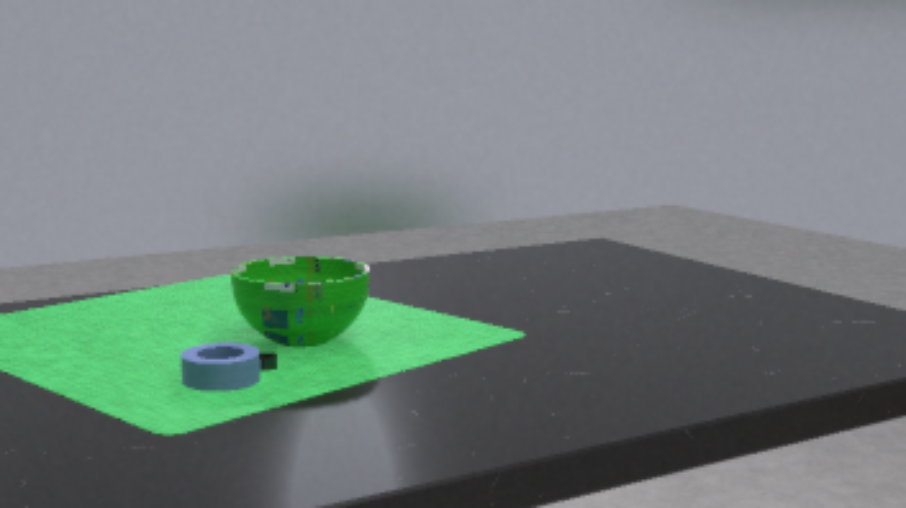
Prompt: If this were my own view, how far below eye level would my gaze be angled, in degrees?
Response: about 11°

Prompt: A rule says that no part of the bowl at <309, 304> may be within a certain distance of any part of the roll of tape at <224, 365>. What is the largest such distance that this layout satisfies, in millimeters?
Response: about 41 mm

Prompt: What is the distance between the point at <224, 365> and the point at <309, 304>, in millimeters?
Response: about 97 mm

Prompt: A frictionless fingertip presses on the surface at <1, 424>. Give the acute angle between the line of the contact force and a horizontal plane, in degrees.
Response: about 90°

